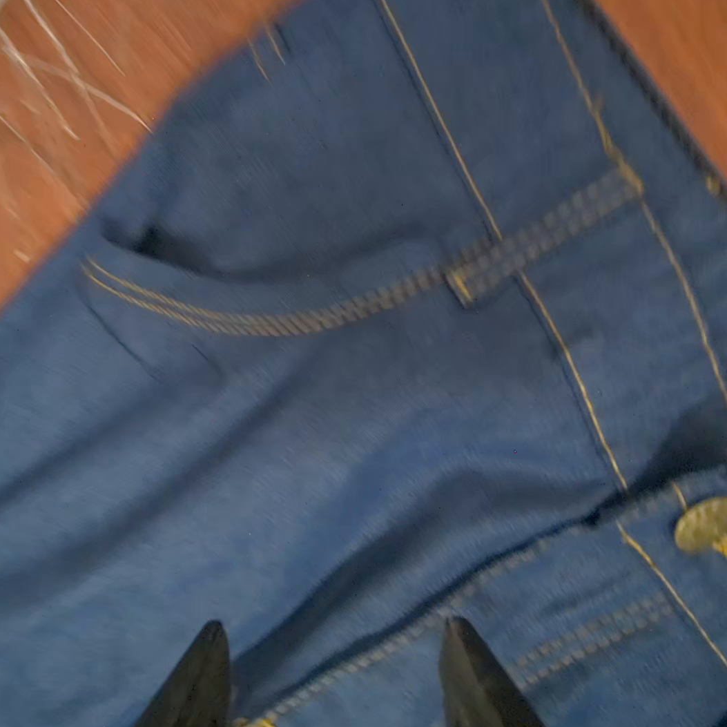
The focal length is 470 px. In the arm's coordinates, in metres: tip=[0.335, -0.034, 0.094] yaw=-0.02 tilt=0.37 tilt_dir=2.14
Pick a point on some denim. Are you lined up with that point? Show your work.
Denim: pixel (411, 332)
Where the gripper would land: (383, 495)
Offset right in the picture: about 0.009 m
Offset up in the picture: about 0.055 m
Picture right, in the arm's axes = (cos(yaw), sin(yaw)) = (cos(-0.02), sin(-0.02)) = (1.000, -0.020)
Picture up, in the arm's axes = (-sin(yaw), cos(yaw)) = (0.020, 1.000)
Move = offset right * picture right + offset up * picture up = 0.009 * (1.000, -0.020) + 0.055 * (0.020, 1.000) = (0.010, 0.055) m
Target = tip + move = (0.335, -0.034) + (0.010, 0.055) = (0.345, 0.021) m
Distance to move = sqrt(0.010^2 + 0.055^2) = 0.056 m
Lined up (within 0.02 m)? 0.056 >= 0.02, so no
